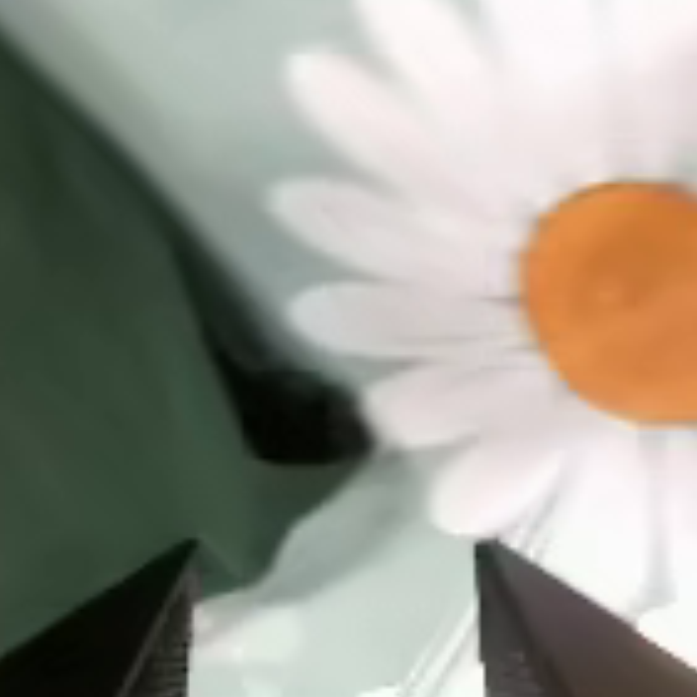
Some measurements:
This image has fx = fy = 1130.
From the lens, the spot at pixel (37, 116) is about 21.4 cm away.
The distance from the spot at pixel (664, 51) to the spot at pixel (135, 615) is 10.6 cm.
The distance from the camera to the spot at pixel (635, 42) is 15.6 cm.
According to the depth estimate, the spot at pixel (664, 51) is 15.5 cm from the camera.
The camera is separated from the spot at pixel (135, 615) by 15.7 cm.
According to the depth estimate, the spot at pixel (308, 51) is 18.1 cm from the camera.
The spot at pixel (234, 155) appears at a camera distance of 19.8 cm.
